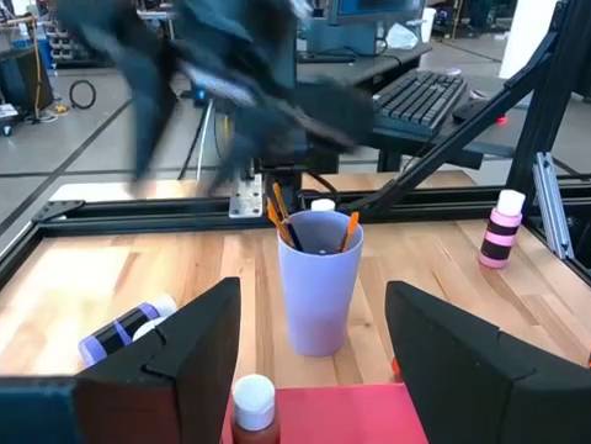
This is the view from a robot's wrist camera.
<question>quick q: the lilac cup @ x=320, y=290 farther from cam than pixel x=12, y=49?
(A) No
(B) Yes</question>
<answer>(A)</answer>
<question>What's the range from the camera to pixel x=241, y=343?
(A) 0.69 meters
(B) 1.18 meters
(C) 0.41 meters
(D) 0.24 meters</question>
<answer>(C)</answer>
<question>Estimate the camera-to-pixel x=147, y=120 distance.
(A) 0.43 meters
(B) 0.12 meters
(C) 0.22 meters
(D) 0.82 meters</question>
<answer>(C)</answer>
